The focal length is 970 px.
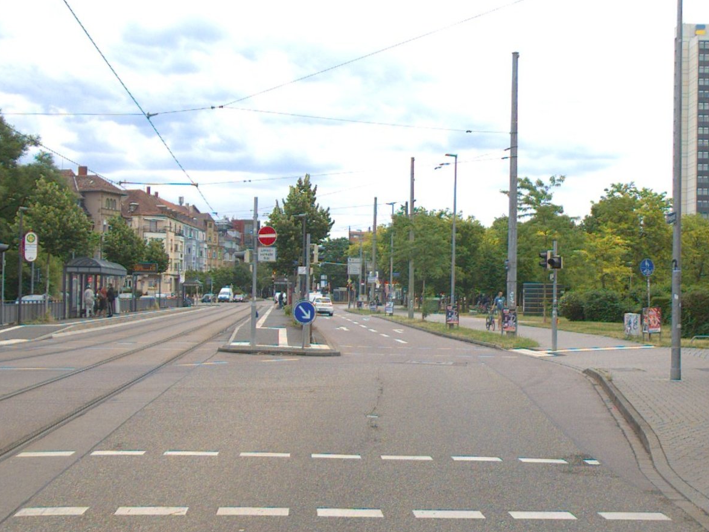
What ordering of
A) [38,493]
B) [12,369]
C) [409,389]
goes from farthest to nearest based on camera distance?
[12,369]
[409,389]
[38,493]

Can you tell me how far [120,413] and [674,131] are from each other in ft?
39.0

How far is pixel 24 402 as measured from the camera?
14.4 meters

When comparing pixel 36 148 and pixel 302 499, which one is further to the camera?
pixel 36 148

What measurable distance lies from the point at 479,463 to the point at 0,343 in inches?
977

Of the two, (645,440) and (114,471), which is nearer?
(114,471)

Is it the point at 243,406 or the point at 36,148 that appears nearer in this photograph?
the point at 243,406

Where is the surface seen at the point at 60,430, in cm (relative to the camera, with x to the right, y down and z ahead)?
(-333, 178, 1117)

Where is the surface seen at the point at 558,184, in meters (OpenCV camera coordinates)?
(12.22, -4.65, 57.97)

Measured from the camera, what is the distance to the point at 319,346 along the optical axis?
31999 millimetres

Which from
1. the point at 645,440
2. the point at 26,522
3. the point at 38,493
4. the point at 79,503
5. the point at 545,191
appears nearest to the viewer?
the point at 26,522

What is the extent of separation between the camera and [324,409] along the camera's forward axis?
13832 mm

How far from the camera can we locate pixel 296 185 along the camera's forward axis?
148 feet

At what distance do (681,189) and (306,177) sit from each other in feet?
90.7

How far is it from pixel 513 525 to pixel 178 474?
310cm

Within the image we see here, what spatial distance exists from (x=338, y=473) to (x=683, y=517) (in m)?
3.00

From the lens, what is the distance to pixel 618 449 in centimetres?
1059

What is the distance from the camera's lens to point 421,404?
1488cm

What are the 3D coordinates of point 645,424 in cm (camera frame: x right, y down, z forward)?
(364, 189, 1200)

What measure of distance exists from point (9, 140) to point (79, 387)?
5015 centimetres

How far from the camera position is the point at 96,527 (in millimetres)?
6465

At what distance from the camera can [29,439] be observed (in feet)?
34.8

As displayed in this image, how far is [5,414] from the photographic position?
1275cm
